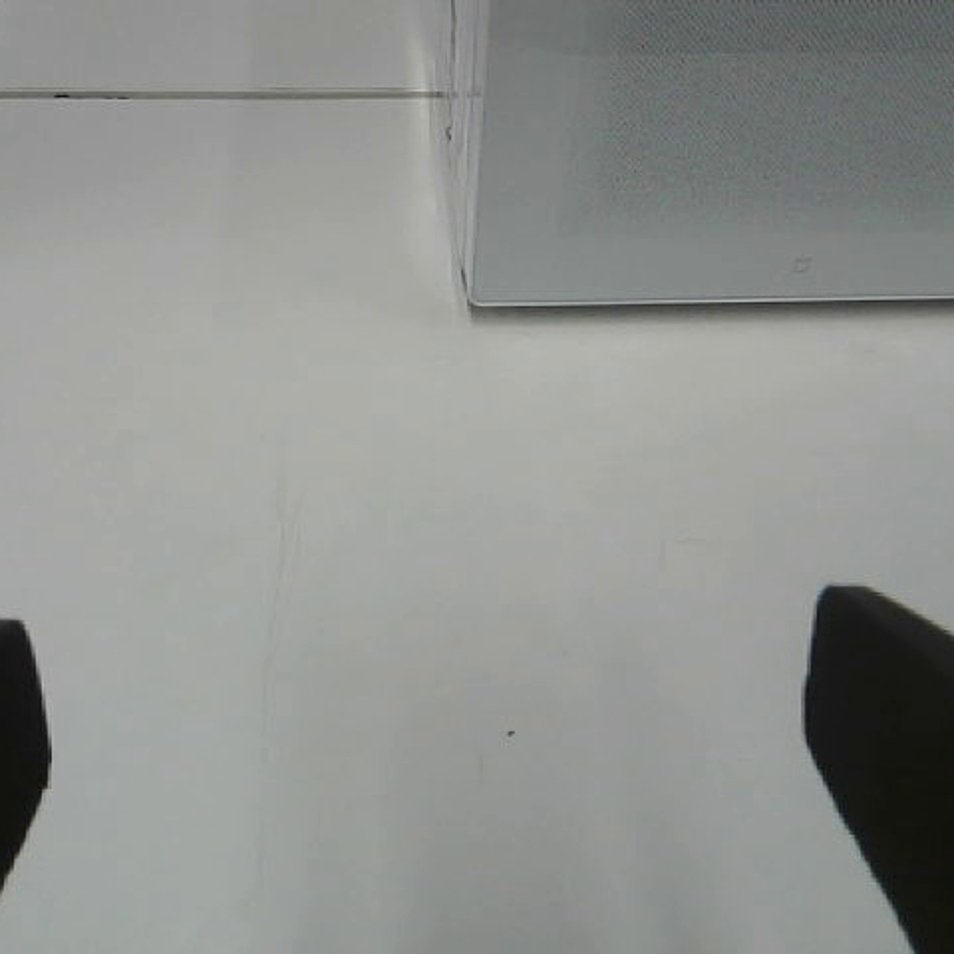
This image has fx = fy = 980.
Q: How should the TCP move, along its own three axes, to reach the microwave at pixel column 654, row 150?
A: 11.0 cm right, 3.3 cm up and 37.7 cm forward
